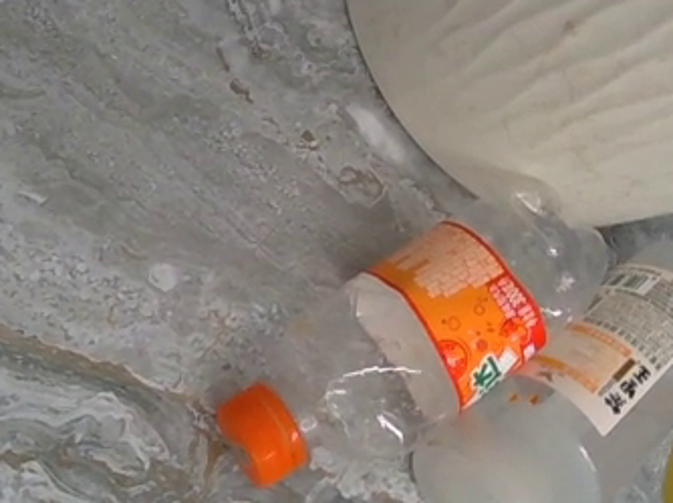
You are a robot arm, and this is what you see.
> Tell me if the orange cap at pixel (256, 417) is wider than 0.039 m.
no
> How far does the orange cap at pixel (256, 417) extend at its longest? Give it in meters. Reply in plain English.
I make the orange cap at pixel (256, 417) about 0.030 m.
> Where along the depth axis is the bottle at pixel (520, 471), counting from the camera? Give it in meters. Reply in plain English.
Close to 0.263 m.
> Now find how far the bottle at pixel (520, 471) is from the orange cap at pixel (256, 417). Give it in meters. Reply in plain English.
That's roughly 0.092 m.
